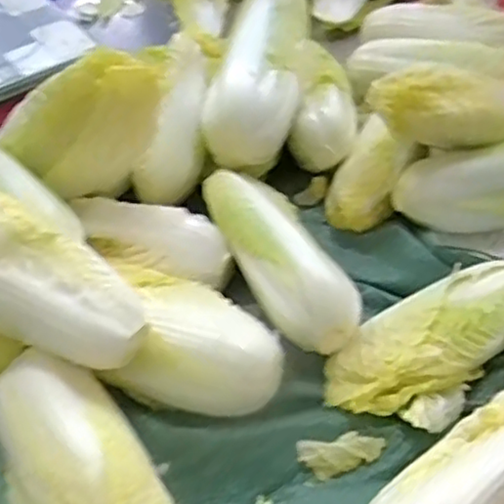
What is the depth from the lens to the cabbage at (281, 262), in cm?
58.6
